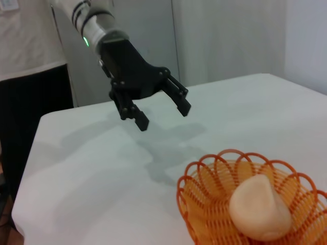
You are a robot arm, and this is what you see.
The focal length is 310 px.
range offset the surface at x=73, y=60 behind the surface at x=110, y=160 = 96 cm
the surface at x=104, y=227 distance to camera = 36 cm
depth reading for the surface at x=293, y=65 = 80 cm
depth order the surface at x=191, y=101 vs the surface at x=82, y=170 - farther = the surface at x=191, y=101
